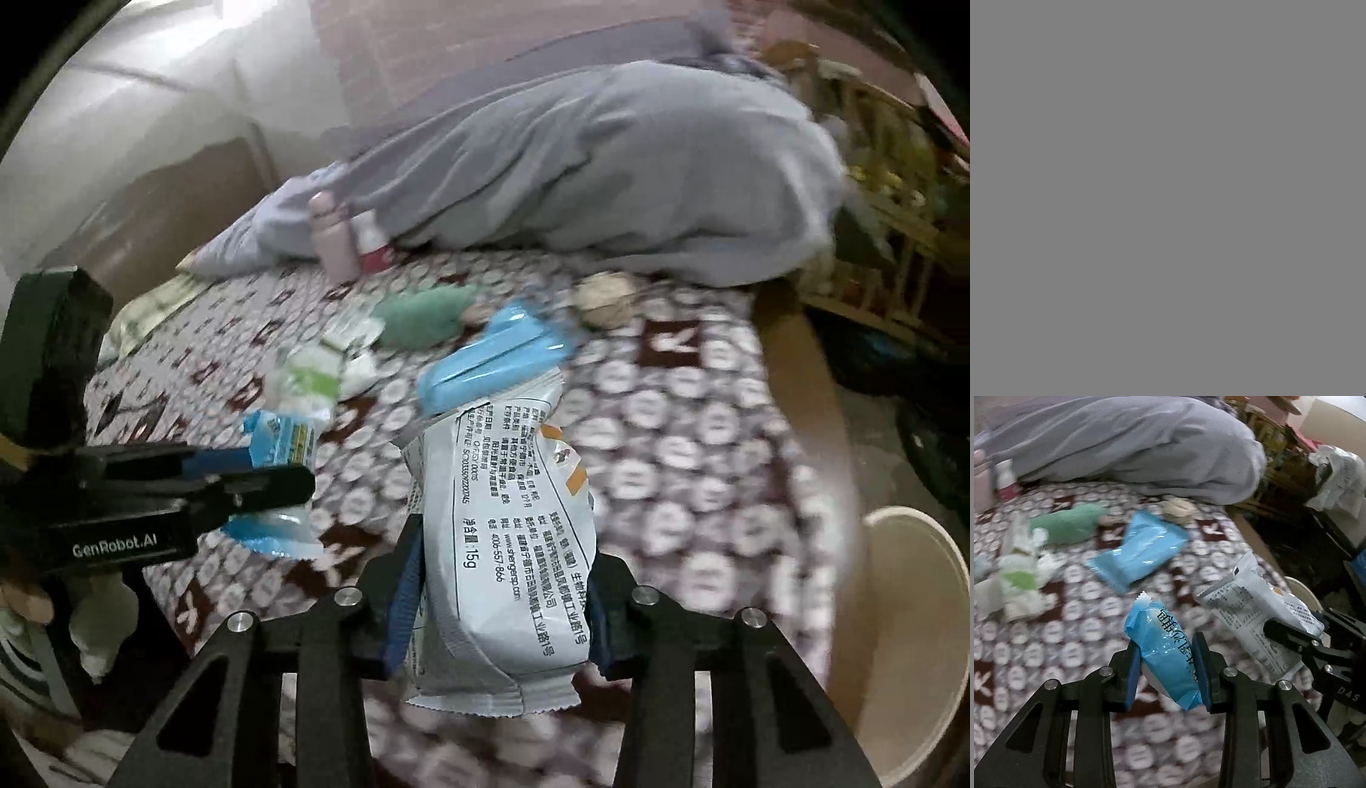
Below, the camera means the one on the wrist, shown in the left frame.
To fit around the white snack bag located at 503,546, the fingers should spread 4.6cm.
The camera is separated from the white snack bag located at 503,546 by 9.5cm.
